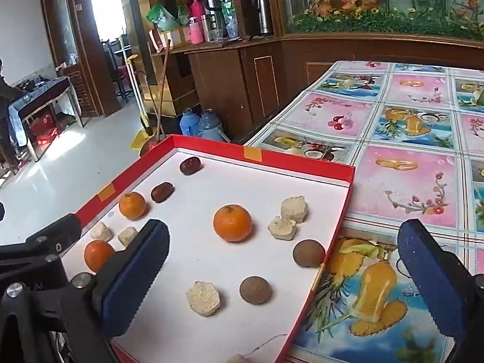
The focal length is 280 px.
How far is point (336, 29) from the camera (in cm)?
135.0
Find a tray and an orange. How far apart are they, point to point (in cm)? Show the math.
Tray: at (173, 348), depth ≈ 15.2 cm
Orange: at (231, 220), depth ≈ 23.2 cm
Difference in the image plane ≈ 9.2 cm
Depth difference = 23.2 − 15.2 = 8.0 cm
Straight-line distance = √(difference in the image plane² + depth difference²) = √(9.2² + 8.0²) = 12.2 cm
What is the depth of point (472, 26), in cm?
102.9
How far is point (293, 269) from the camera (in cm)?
21.5
